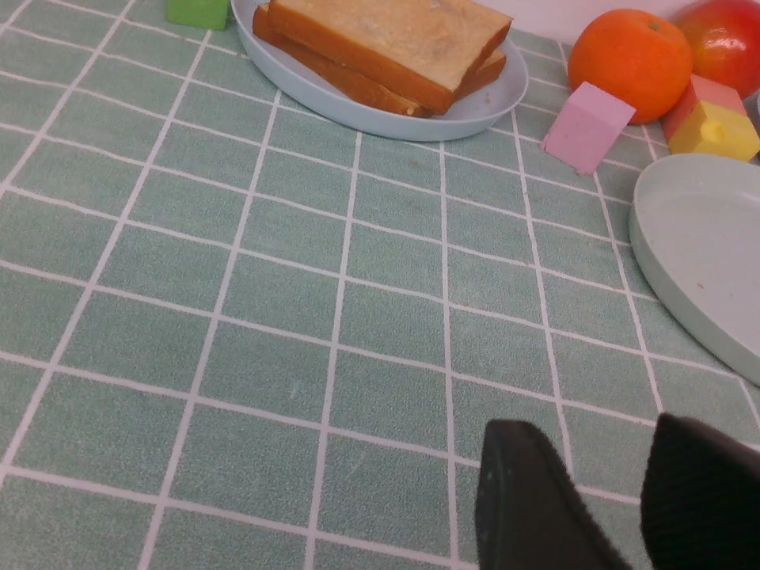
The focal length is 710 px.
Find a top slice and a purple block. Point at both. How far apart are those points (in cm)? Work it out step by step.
Top slice: pixel (412, 42), depth: about 39.1 cm
Purple block: pixel (594, 117), depth: about 38.8 cm
Difference in the image plane: about 10.7 cm
Depth difference = 39.1 - 38.8 = 0.3 cm
Total distance = sqrt(difference in the image plane^2 + depth difference^2) = sqrt(10.7^2 + 0.3^2) = 10.7 cm
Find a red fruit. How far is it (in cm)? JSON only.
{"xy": [728, 26], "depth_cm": 46.3}
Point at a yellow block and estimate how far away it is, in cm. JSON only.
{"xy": [714, 131], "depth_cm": 42.5}
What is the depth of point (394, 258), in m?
0.315
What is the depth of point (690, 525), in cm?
10.3
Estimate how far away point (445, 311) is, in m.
0.300
